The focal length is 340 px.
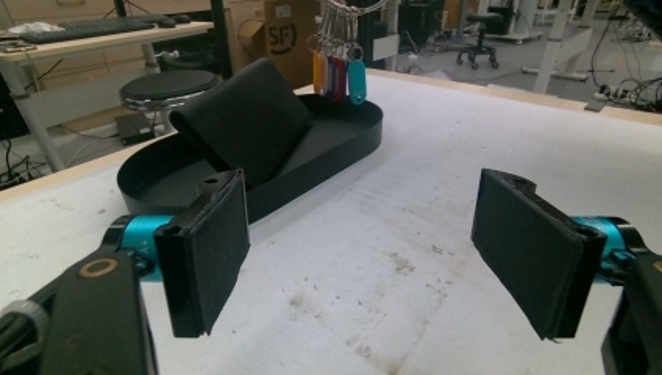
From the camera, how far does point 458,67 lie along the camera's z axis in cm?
322.2

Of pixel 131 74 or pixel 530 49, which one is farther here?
pixel 530 49

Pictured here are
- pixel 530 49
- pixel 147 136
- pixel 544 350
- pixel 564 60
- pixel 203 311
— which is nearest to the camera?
pixel 203 311

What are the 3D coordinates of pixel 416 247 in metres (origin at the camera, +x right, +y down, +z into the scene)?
(0.062, 0.044, 0.244)

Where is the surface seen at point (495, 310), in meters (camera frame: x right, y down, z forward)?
(0.097, 0.073, 0.197)

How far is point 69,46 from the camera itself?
1.103m

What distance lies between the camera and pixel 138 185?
0.319 m

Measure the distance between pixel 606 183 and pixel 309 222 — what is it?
0.278 m

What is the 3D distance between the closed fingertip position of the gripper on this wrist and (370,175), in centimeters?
22.3

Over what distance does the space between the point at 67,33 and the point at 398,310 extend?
152.4 centimetres

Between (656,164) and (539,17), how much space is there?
5068mm

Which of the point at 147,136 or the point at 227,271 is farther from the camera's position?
the point at 147,136

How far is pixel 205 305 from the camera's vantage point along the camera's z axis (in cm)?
7.2

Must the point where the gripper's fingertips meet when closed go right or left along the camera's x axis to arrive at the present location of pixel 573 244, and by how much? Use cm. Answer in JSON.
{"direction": "right", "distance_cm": 3.6}

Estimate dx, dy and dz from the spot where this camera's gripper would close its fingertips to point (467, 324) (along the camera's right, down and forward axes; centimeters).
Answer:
(6.7, 7.1, 7.7)

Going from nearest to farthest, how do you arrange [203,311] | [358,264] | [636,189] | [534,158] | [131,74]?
1. [203,311]
2. [358,264]
3. [636,189]
4. [534,158]
5. [131,74]

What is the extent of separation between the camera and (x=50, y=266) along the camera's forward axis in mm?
238

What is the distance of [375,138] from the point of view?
37.2 cm

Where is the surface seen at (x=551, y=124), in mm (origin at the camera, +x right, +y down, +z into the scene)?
(287, -80, 434)

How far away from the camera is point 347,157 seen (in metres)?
0.339

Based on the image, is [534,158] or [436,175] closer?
[436,175]

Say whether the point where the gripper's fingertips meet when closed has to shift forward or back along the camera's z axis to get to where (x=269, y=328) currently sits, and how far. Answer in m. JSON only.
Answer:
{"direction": "forward", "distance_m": 0.078}

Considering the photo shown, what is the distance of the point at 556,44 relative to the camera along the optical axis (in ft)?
7.462

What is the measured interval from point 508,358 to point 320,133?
31.0 cm

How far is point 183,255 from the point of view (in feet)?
0.218

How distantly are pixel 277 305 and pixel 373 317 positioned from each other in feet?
0.191

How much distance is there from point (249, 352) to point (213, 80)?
1.105m
